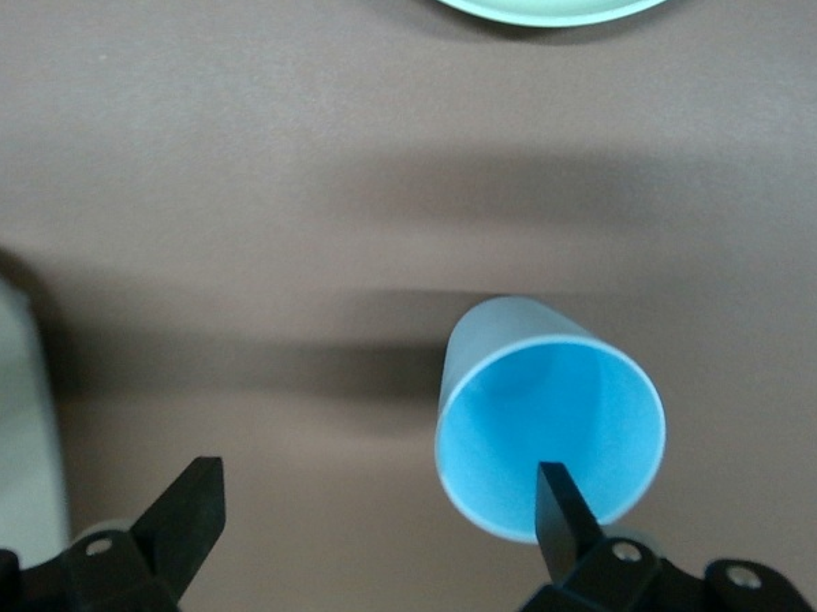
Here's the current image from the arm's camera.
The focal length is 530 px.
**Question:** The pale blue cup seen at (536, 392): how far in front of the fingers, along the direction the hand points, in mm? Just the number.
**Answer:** 90

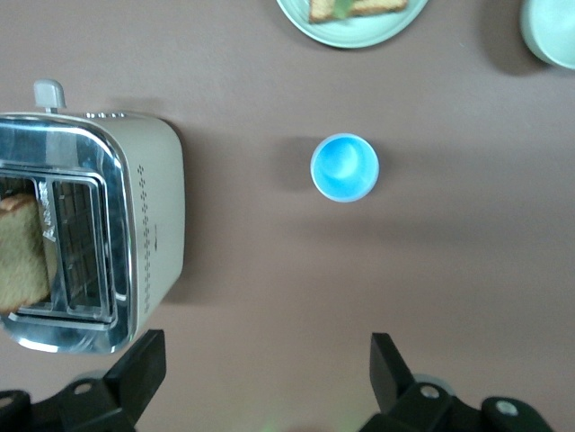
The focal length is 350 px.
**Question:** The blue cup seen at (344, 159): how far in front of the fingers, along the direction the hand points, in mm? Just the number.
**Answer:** 309

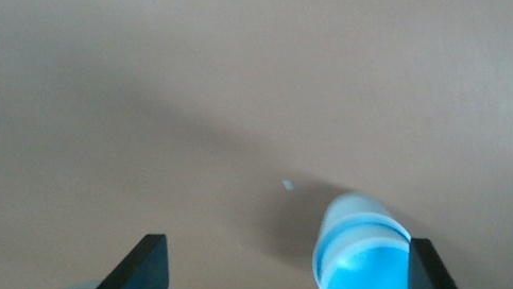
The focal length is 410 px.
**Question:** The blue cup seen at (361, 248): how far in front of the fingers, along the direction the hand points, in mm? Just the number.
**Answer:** 82

